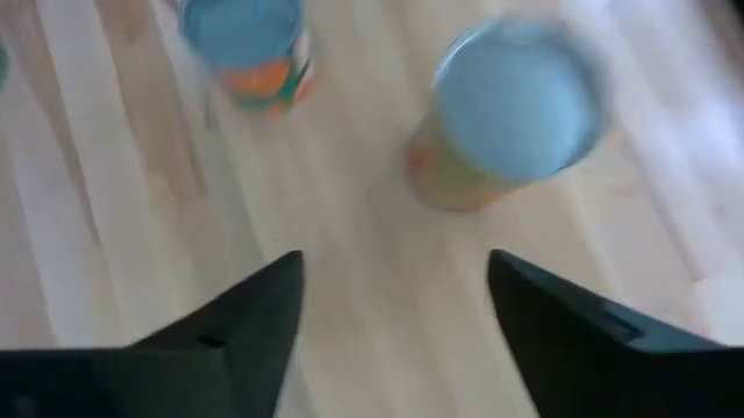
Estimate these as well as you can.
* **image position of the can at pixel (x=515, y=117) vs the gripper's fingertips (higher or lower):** Higher.
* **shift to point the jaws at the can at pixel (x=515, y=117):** Right 1.8 inches, up 1.4 inches.
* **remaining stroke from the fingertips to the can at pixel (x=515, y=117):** 2.1 inches.
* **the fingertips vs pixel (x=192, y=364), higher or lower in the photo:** Higher.
